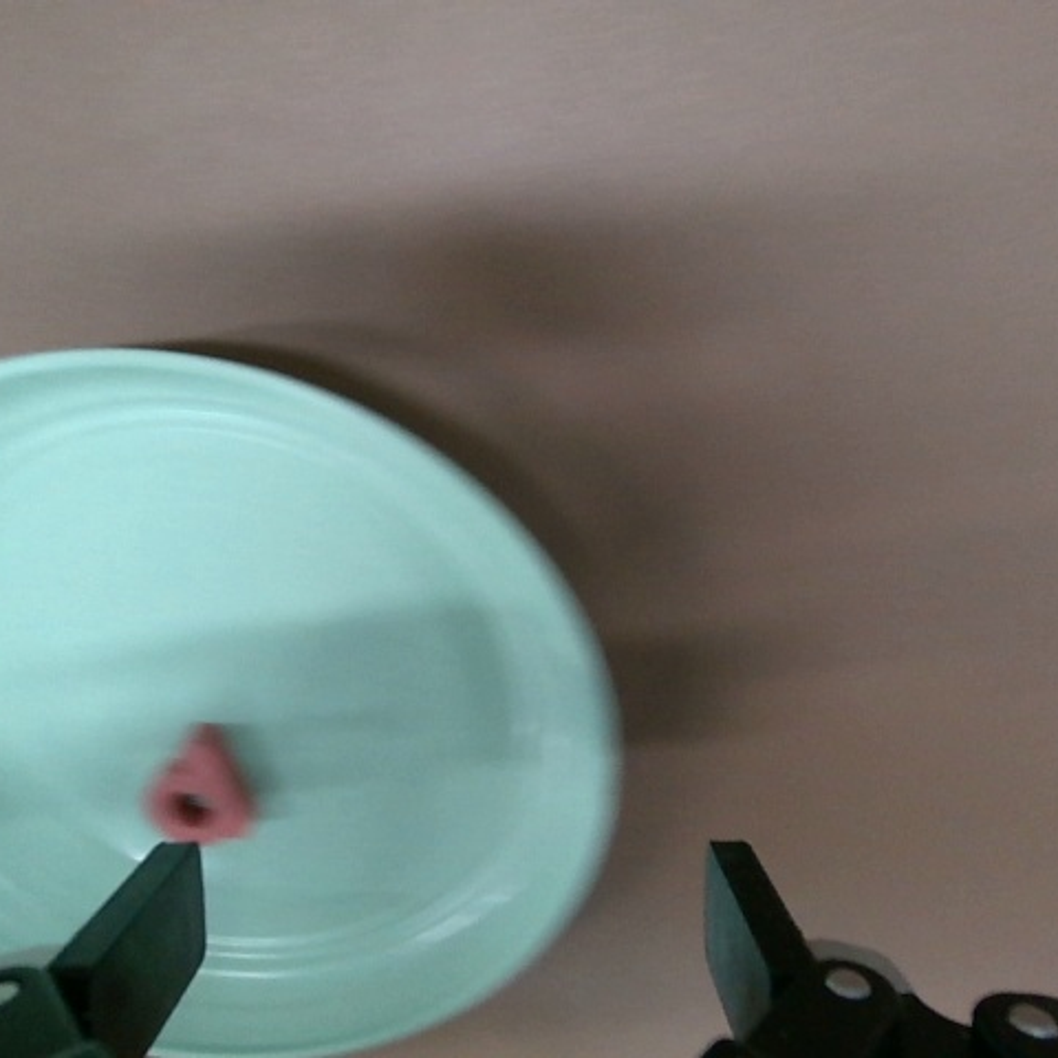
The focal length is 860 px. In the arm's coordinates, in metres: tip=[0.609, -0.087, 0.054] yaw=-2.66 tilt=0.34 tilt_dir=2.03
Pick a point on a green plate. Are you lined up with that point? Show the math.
Green plate: at (91, 552)
Going straight down, the gripper lands at: (470, 705)
Gap right in the picture: about -0.088 m
Gap up in the picture: about 0.041 m
Picture right, in the arm's axes = (cos(yaw), sin(yaw)) = (cos(-2.66), sin(-2.66)) = (-0.886, -0.463)
Picture up, in the arm's axes = (-sin(yaw), cos(yaw)) = (0.463, -0.886)
Move = gap right * picture right + gap up * picture up = -0.088 * (-0.886, -0.463) + 0.041 * (0.463, -0.886) = (0.097, 0.004) m
Target = tip + move = (0.609, -0.087) + (0.097, 0.004) = (0.706, -0.083) m
Length of the move = sqrt(0.097^2 + 0.004^2) = 0.097 m
Lined up (within 0.02 m)? 0.097 >= 0.02, so no
